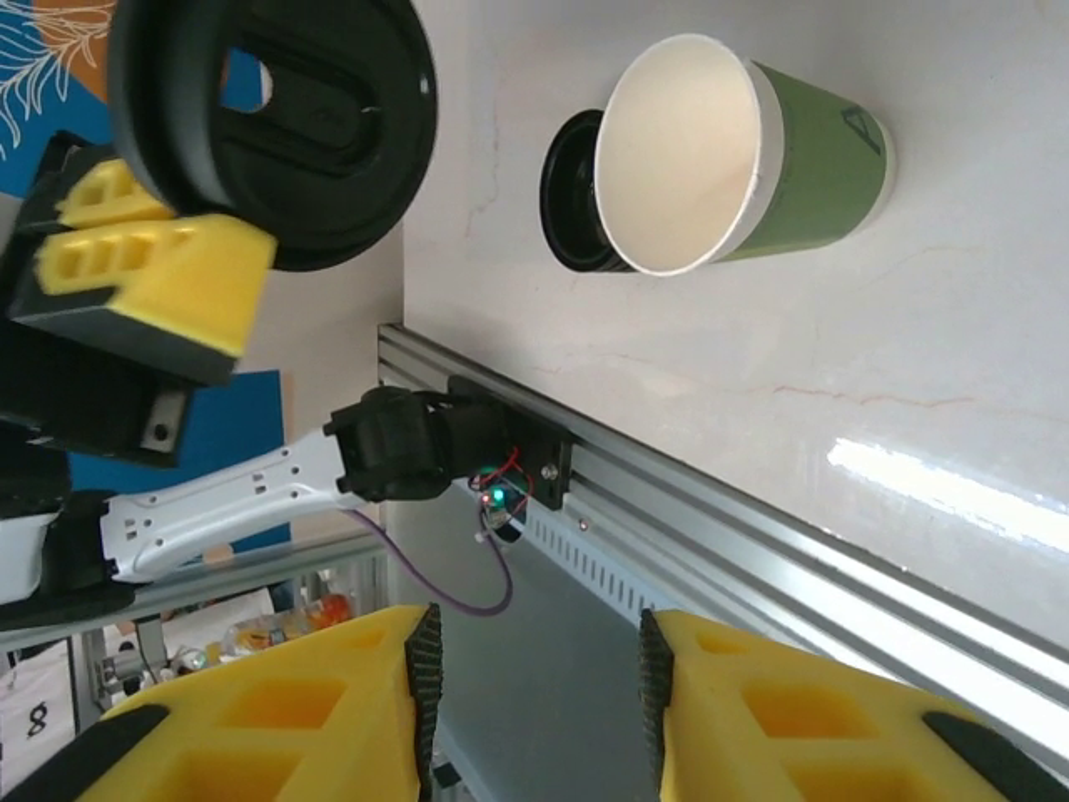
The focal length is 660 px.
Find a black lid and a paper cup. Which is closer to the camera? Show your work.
Black lid: pixel (573, 229), depth ≈ 40.1 cm
Paper cup: pixel (729, 159), depth ≈ 31.6 cm
Depths: 31.6 < 40.1
Answer: paper cup
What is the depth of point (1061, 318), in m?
0.241
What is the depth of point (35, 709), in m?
0.843
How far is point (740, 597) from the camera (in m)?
0.390
